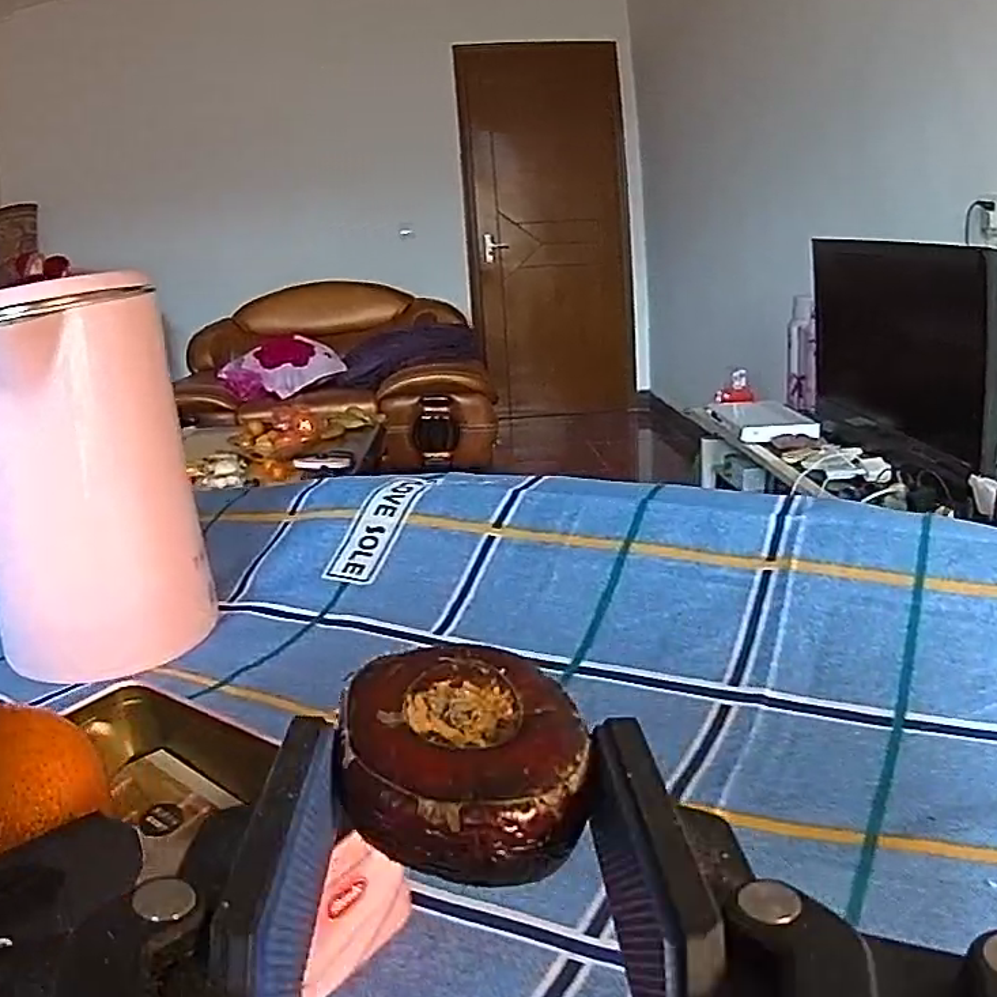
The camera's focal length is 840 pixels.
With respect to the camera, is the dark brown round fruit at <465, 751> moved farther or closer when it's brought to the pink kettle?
farther
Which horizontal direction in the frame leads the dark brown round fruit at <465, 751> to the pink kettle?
left
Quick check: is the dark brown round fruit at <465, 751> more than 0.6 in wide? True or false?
True.
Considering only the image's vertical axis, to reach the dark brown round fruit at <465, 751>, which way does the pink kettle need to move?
down
